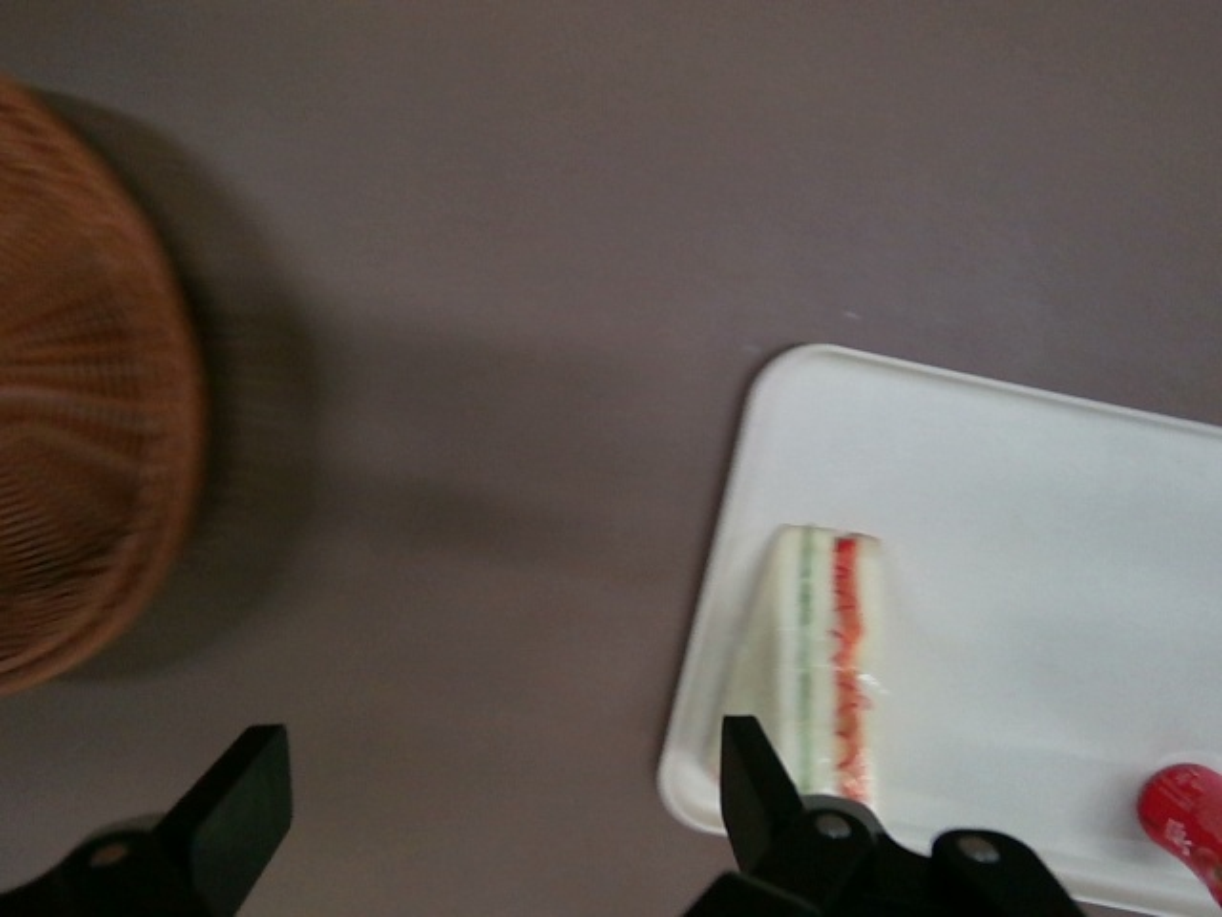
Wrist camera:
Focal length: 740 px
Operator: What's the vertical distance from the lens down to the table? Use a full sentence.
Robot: The lens's height over the table is 363 millimetres.
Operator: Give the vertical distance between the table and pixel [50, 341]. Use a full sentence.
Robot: Relative to the table, the height of pixel [50, 341] is 16 millimetres.
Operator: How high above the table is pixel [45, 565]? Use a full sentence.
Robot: Pixel [45, 565] is 15 millimetres above the table.
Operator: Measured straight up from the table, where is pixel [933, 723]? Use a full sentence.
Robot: Measured up from the table, pixel [933, 723] is at 0 millimetres.
